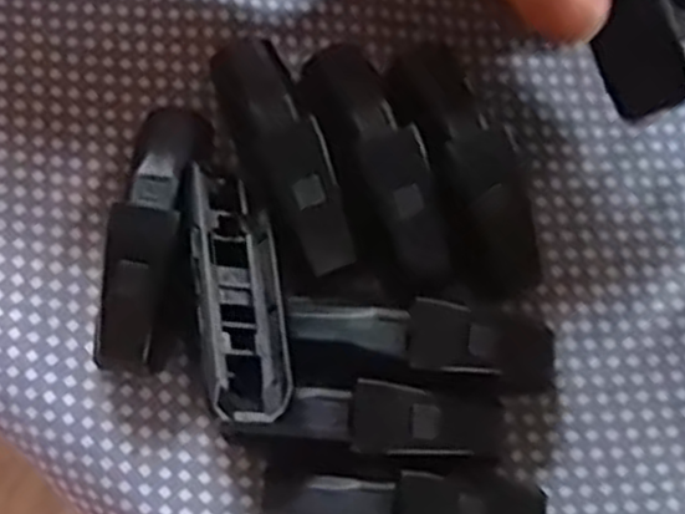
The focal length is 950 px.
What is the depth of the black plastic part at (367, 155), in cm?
25.5
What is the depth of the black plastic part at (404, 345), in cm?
24.9
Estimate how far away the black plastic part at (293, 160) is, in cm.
25.5
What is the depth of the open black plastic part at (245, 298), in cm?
23.8
